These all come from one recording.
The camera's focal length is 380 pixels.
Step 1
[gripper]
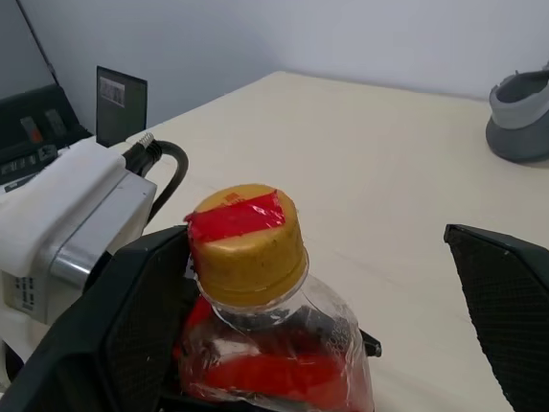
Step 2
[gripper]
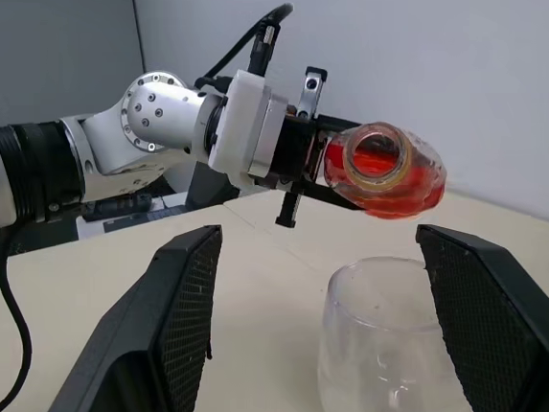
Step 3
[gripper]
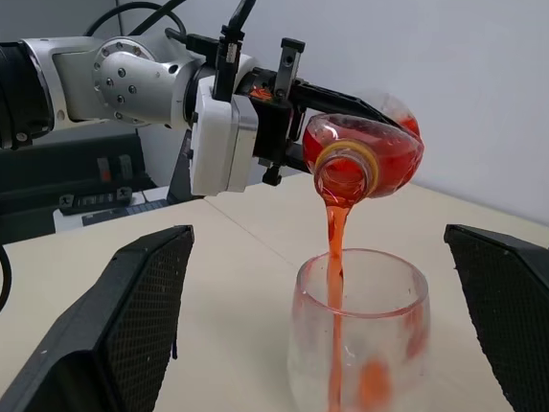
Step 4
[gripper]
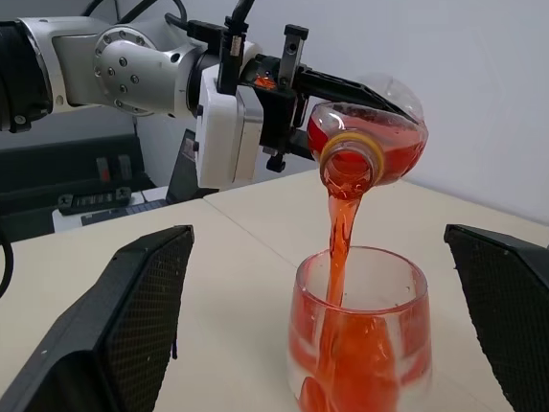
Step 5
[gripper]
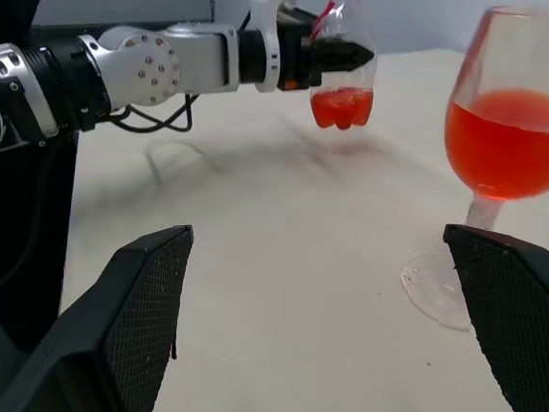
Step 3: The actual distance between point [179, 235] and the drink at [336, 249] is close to 14.9 cm.
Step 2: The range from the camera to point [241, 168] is 21.9 cm.
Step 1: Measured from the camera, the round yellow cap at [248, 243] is 8.5 cm away.
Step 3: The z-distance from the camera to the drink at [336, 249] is 22.7 cm.
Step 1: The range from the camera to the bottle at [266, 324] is 10.6 cm.
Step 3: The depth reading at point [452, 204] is 64.8 cm.
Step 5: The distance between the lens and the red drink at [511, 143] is 17.0 cm.
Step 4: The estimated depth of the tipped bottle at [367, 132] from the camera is 18.7 cm.
